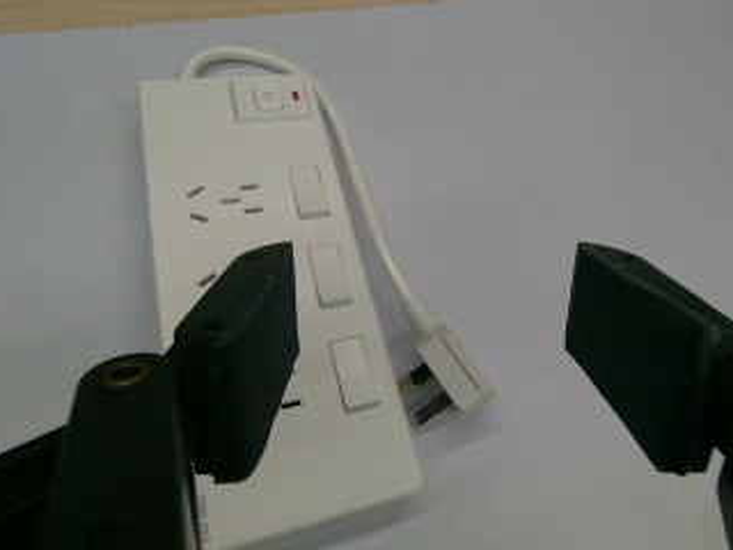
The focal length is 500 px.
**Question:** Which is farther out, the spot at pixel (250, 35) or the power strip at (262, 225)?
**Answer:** The spot at pixel (250, 35)

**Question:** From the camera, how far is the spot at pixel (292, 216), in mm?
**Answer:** 227 mm

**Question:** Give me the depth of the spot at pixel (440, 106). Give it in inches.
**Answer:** 12.0 in

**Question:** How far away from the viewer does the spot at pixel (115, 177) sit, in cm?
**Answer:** 25.1 cm

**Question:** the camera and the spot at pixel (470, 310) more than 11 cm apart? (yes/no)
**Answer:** Yes

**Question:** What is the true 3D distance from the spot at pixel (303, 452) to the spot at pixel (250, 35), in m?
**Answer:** 0.249 m

